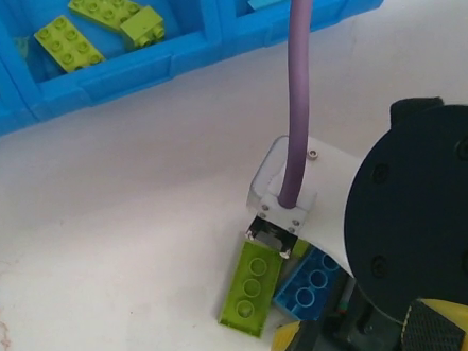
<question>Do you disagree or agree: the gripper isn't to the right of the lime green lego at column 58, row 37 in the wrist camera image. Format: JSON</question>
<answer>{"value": "disagree"}</answer>
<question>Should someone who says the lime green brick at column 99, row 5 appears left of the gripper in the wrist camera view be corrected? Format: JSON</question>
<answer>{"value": "no"}</answer>
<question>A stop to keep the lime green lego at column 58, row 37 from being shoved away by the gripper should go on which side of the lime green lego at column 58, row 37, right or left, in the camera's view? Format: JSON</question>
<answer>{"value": "left"}</answer>
